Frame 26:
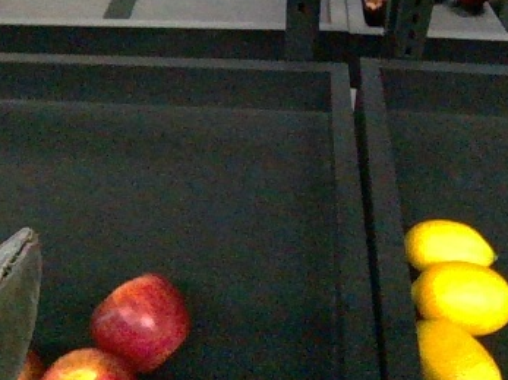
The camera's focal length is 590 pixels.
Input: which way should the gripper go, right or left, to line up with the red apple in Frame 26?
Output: left
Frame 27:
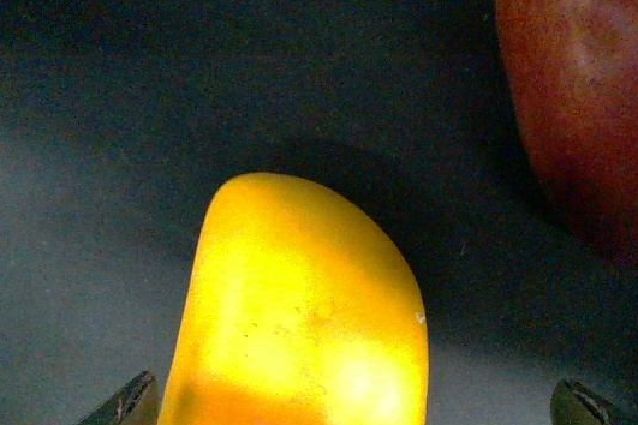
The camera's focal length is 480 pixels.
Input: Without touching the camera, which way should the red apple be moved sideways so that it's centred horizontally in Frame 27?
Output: left
